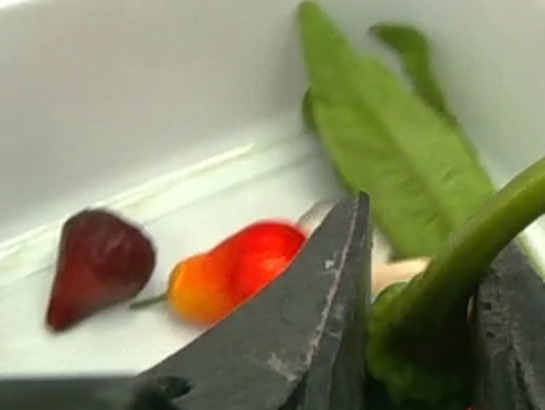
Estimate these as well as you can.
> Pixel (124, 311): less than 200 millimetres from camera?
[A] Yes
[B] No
B
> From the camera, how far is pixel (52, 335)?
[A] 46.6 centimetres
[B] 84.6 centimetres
A
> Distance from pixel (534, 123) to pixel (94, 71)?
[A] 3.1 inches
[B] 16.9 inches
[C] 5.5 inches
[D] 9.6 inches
D
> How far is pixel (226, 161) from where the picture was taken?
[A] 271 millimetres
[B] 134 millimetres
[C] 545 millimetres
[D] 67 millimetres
C
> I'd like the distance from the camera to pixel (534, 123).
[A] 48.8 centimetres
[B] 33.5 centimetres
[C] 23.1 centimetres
A
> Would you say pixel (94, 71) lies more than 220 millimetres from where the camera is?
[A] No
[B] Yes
B
